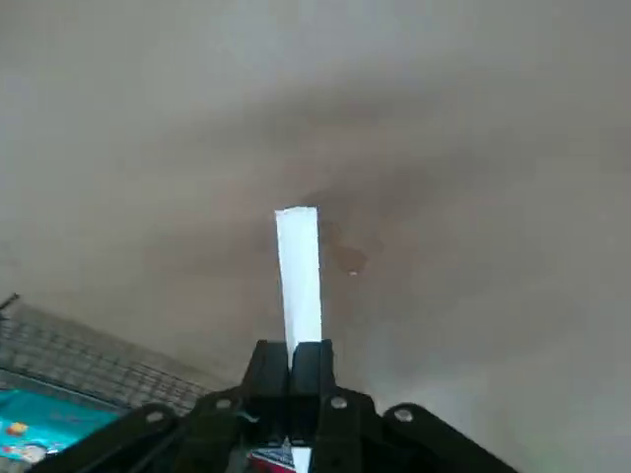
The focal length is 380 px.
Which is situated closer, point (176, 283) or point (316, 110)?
point (316, 110)

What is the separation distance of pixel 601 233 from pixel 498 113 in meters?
0.132

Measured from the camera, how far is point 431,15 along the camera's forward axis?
228 millimetres

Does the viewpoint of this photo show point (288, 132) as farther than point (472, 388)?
No

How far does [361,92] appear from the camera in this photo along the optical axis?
9.71 inches

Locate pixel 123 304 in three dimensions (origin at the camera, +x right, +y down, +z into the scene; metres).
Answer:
(-0.164, 0.054, 0.319)

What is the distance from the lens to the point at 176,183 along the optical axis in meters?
0.273

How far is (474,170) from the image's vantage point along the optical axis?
0.886 feet

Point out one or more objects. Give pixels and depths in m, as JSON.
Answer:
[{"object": "tissue", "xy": [299, 275], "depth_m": 0.156}]

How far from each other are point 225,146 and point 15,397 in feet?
0.949

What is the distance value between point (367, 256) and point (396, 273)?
2.9cm

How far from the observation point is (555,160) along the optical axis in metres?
0.267

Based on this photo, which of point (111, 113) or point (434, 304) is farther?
point (434, 304)

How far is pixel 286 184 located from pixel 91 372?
260mm

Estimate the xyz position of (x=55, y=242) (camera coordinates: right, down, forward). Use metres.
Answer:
(-0.204, 0.002, 0.293)

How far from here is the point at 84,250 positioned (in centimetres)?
29.6

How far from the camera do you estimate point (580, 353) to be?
1.131ft

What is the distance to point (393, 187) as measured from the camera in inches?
10.83
